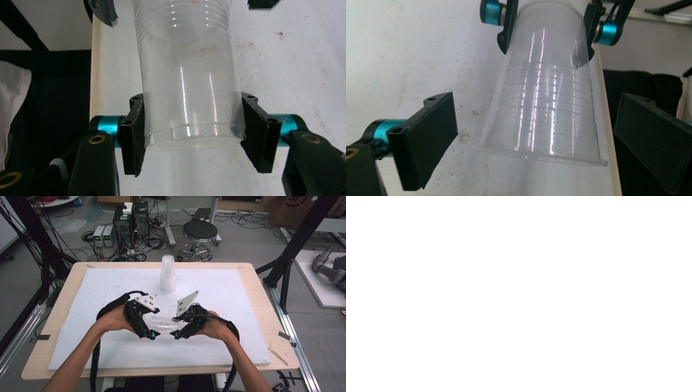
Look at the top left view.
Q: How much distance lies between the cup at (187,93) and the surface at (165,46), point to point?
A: about 0.025 m
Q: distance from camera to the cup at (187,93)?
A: about 0.073 m
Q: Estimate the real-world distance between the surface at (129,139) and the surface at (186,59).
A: about 0.042 m
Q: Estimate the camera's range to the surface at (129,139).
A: about 0.074 m
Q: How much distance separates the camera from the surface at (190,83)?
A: about 0.074 m
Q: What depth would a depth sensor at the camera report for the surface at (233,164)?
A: about 0.190 m
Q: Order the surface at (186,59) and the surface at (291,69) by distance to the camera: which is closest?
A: the surface at (186,59)
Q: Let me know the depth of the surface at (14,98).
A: about 0.321 m
